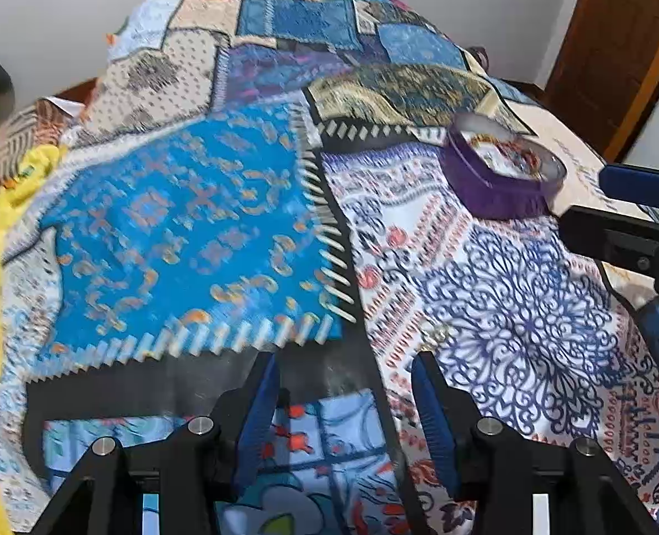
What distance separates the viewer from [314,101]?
0.969ft

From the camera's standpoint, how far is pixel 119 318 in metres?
0.15

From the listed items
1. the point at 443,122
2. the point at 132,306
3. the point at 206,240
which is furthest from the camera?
the point at 443,122

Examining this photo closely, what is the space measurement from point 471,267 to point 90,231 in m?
0.27

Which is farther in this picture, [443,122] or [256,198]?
[443,122]

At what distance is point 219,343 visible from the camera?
15.1 cm

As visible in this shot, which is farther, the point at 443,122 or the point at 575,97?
the point at 575,97

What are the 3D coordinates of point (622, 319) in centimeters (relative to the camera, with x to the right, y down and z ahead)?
(18.1, 3.1, 15.2)

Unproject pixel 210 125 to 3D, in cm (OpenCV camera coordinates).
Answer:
(-10.9, -12.9, 28.0)

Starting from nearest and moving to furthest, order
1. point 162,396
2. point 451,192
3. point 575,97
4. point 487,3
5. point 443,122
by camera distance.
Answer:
point 162,396 < point 451,192 < point 443,122 < point 487,3 < point 575,97

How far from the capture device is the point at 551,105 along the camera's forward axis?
1.71m

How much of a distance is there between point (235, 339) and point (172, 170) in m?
0.16

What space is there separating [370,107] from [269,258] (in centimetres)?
17.9

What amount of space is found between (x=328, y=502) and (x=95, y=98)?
637mm

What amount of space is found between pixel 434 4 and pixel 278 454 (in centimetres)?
186.8

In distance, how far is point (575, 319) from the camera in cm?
16.2

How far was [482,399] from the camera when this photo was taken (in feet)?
0.47

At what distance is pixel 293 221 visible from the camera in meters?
0.21

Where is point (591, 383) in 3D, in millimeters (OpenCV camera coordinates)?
(139, 61, 134)

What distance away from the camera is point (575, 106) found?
150.8 cm

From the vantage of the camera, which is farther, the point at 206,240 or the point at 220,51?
the point at 220,51

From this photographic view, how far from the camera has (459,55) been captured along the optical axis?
0.63m

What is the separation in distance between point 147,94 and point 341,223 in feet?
1.40
